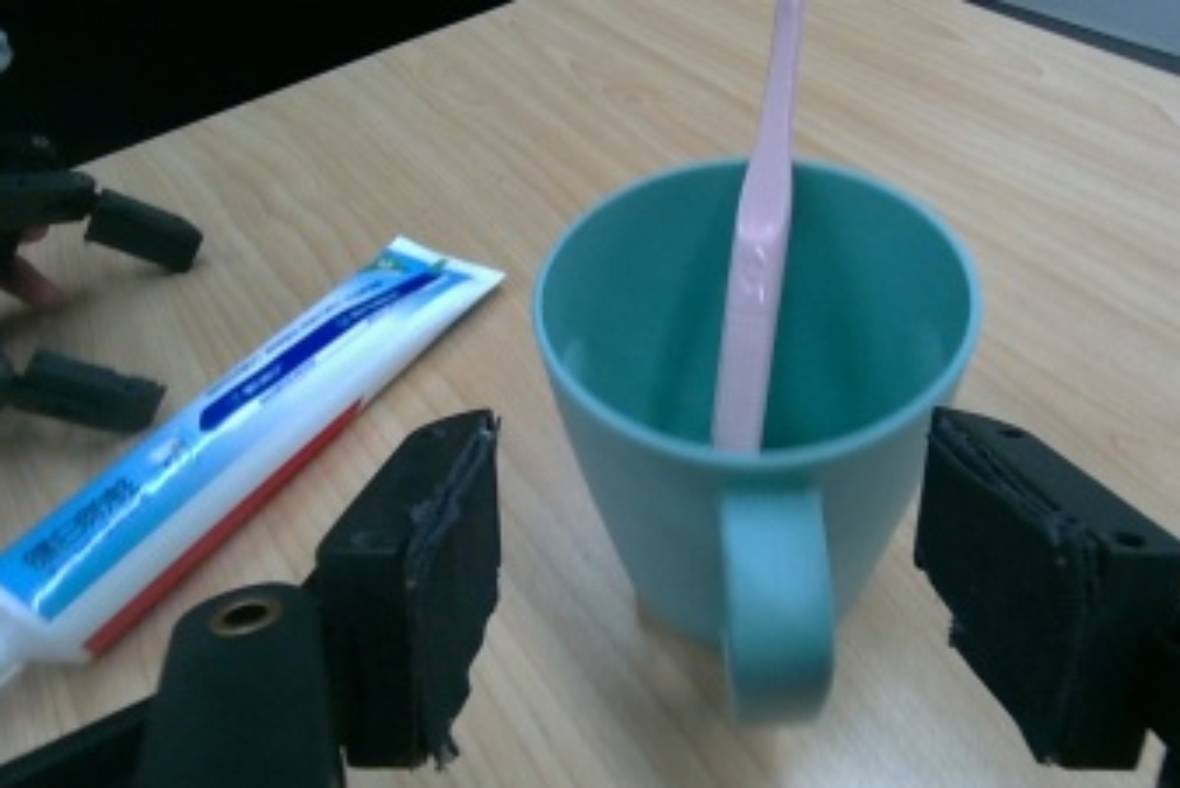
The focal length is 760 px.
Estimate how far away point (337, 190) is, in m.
0.374
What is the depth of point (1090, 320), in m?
0.269
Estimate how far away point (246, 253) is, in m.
0.348
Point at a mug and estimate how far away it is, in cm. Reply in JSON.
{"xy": [747, 534], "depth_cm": 12.5}
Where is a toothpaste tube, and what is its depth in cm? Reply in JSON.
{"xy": [71, 583], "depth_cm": 20.4}
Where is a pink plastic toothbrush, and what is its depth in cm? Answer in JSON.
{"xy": [765, 215], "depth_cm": 16.8}
